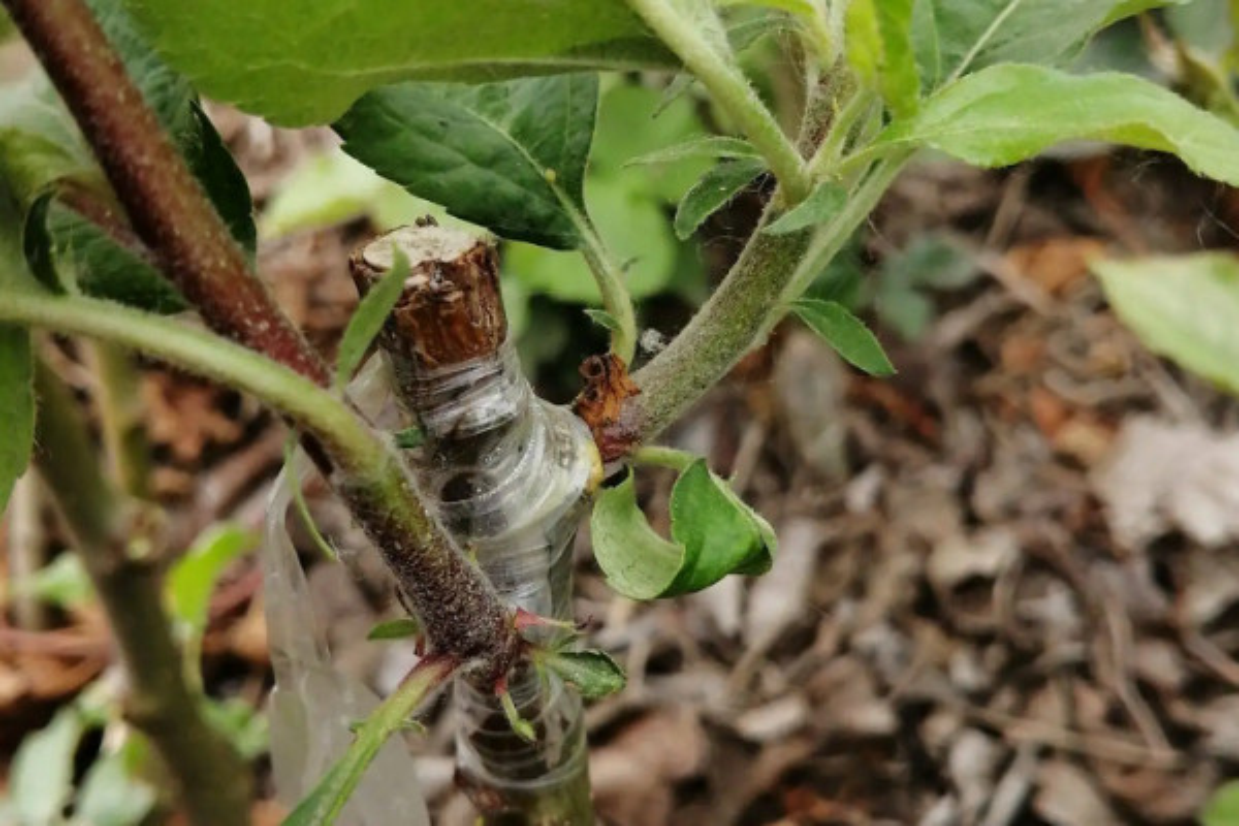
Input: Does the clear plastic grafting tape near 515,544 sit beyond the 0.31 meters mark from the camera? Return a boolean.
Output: false
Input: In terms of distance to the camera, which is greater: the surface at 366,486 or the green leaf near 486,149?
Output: The green leaf near 486,149 lies farther out.
